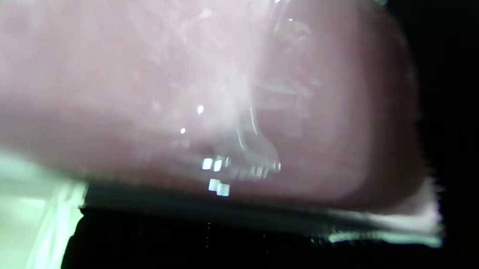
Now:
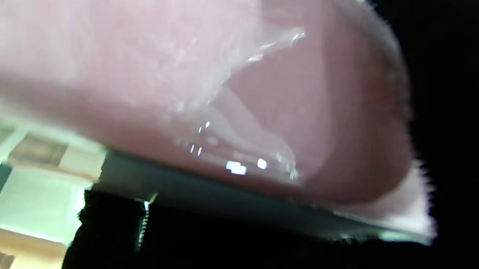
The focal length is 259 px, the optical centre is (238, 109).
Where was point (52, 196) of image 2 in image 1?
[17, 238]
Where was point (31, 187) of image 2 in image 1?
out of view
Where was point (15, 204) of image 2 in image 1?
out of view
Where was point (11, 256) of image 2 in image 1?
out of view
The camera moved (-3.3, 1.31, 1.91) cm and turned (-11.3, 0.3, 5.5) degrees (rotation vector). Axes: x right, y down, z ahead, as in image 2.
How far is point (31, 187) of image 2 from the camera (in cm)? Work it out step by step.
In image 1: out of view, so can't triangulate
Estimated depth ~ 43.4 cm
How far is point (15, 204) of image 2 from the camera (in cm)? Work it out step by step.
In image 1: out of view, so can't triangulate
Estimated depth ~ 42.1 cm
